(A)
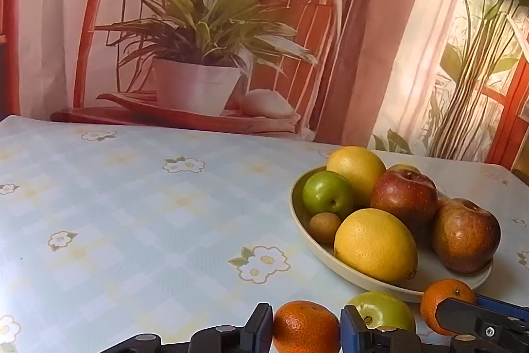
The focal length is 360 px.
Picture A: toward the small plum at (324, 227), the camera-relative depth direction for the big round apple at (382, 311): farther
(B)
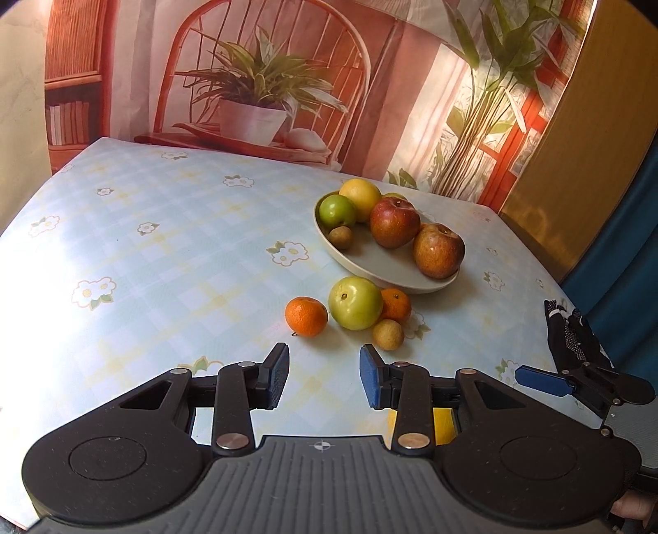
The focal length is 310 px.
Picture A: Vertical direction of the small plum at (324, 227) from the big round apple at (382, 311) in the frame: up
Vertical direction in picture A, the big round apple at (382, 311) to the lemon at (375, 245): up.
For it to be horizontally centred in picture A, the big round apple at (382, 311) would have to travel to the left.
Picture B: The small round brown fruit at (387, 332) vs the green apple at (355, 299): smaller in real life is the small round brown fruit.
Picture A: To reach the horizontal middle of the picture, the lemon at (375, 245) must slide left.
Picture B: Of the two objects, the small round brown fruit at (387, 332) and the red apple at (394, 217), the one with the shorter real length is the small round brown fruit.
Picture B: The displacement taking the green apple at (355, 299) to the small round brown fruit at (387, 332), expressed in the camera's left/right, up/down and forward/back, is 1.1in to the right, 1.2in down and 0.2in forward.
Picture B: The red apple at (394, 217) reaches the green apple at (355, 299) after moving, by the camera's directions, 2.1in to the left, 3.3in down and 3.2in back.
